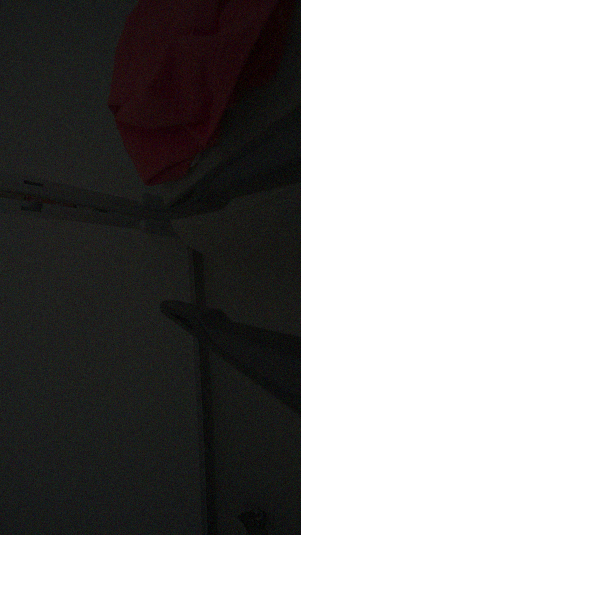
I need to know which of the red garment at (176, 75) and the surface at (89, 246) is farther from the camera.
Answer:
the surface at (89, 246)
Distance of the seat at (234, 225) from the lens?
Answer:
~0.191 metres
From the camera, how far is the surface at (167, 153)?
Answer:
~0.187 metres
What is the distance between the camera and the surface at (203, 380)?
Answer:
~0.616 metres
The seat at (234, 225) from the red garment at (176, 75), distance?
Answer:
~0.125 metres
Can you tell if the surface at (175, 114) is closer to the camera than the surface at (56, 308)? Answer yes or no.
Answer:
yes
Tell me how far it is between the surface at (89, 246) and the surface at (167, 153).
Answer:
~0.318 metres
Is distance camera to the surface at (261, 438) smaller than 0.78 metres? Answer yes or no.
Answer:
yes
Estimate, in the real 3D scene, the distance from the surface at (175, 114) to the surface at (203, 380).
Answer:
~0.670 metres
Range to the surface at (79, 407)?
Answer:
~0.405 metres
